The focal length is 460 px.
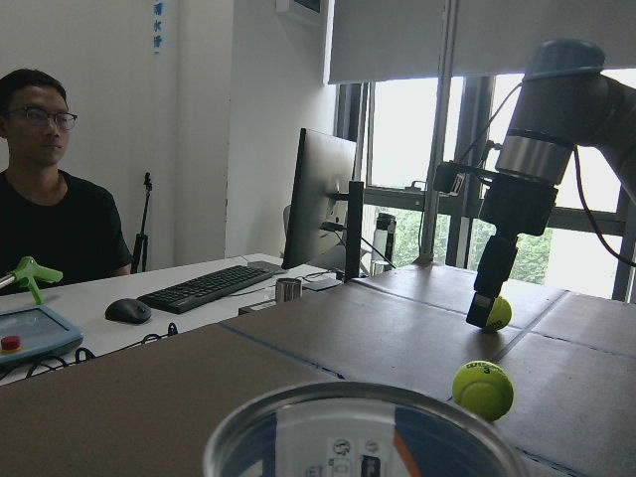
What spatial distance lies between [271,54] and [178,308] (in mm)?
1847

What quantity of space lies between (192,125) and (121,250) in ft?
3.954

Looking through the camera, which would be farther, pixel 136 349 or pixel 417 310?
pixel 417 310

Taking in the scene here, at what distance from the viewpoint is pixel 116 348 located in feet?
2.936

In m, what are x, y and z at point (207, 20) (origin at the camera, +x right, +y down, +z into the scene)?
(-0.567, -1.125, 2.351)

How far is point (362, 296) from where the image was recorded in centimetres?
99.7

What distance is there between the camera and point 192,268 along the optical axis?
1529mm

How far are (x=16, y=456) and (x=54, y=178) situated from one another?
3.534ft

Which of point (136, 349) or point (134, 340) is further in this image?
point (134, 340)

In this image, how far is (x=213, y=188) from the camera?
2465mm

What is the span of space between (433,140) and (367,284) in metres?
0.510

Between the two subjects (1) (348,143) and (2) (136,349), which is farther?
(1) (348,143)

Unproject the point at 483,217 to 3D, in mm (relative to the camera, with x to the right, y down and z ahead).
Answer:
(178, -26, 498)

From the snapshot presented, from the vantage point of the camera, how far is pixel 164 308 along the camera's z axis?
1.122 m

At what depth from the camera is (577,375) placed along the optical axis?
2.213 feet

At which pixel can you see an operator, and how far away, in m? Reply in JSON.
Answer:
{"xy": [50, 210], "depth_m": 1.303}

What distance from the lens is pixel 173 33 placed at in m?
2.434

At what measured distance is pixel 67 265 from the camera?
4.371 feet
